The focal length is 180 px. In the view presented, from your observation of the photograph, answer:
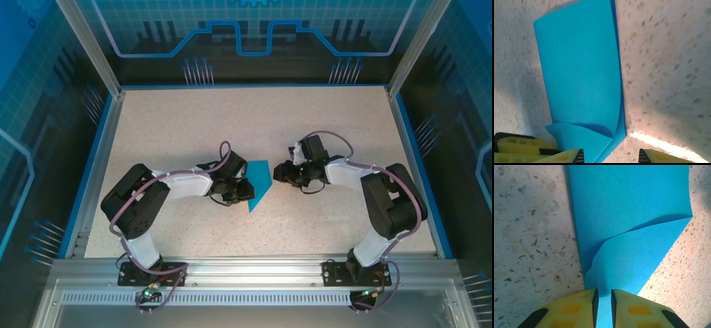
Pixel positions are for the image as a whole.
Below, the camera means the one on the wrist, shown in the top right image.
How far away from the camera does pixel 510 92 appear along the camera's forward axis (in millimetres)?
262

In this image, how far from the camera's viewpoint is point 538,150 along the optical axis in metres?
0.18

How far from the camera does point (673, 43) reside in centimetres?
9.6

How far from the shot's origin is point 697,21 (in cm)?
8.6

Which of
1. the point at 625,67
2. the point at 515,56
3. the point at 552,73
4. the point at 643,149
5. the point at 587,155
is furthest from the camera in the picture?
the point at 515,56

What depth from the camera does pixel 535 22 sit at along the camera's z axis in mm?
182

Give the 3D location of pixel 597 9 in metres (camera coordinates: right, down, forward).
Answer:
(-0.003, -0.050, 0.128)

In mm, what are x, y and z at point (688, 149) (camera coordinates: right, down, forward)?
(48, 38, 96)

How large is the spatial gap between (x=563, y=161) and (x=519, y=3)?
7.65 inches

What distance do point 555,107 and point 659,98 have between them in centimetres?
11.3

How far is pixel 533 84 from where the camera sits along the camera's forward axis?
0.691 ft

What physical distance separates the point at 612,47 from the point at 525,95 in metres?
0.15

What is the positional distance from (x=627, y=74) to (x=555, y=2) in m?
0.10

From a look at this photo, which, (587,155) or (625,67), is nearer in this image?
(625,67)

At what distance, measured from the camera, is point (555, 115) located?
0.18m

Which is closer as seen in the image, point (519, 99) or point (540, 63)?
point (540, 63)

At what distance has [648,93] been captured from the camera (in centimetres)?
10.9
